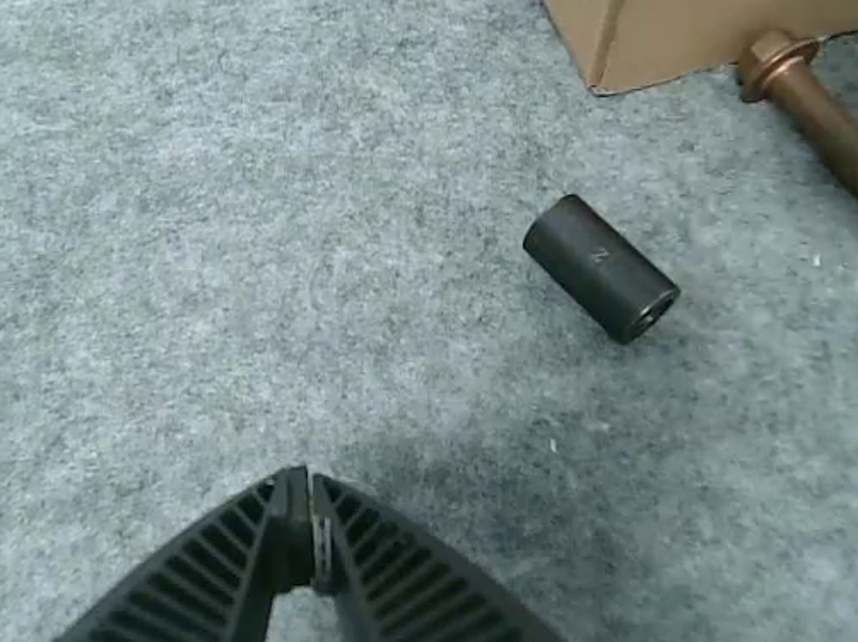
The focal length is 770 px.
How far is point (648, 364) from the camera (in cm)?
18.0
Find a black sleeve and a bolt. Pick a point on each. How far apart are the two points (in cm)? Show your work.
Black sleeve: at (602, 270), depth ≈ 17.4 cm
Bolt: at (831, 127), depth ≈ 19.3 cm
Gap across the image ≈ 7.4 cm
Depth gap = 19.3 - 17.4 = 1.9 cm
Straight-line distance = √(gap across the image² + depth gap²) = √(7.4² + 1.9²) = 7.6 cm
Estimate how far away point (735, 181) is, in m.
0.20
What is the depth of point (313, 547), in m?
0.12
